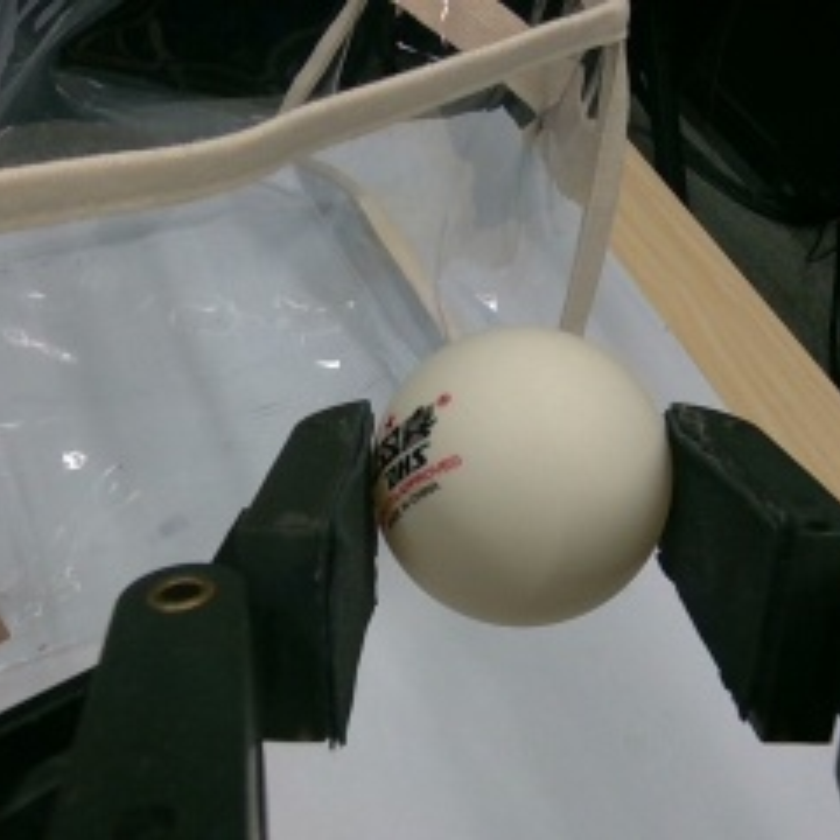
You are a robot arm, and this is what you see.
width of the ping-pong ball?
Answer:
My estimate is 3.4 cm.
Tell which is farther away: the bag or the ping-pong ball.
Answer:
The more distant is the bag.
